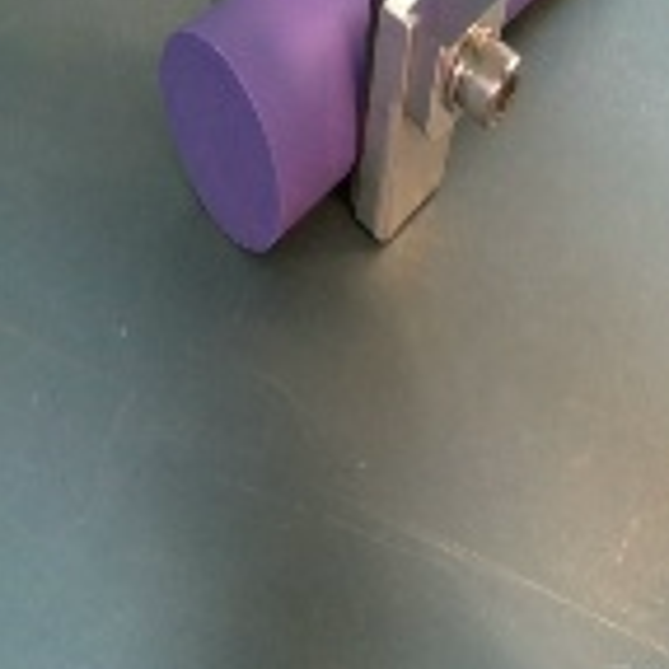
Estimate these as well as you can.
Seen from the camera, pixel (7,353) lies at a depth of 0.121 m.
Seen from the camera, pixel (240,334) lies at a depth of 0.129 m.
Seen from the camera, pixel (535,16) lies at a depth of 0.178 m.
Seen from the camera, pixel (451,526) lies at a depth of 0.119 m.
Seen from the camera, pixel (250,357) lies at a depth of 0.127 m.
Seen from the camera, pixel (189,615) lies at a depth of 0.108 m.
